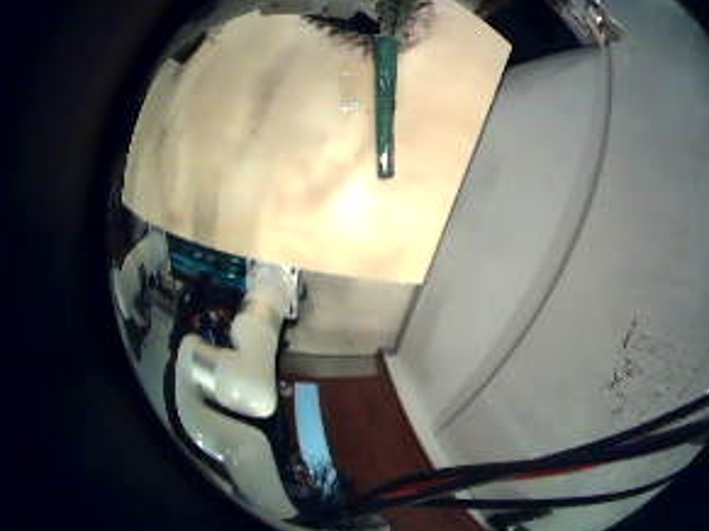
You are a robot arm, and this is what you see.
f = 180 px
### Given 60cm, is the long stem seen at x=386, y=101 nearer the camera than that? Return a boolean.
True

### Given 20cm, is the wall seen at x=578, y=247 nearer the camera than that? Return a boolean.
False

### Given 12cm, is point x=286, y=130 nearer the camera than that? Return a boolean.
False

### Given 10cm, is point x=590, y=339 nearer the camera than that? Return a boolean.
False

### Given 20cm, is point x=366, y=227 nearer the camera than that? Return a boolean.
False

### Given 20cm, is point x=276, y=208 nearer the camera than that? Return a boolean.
False

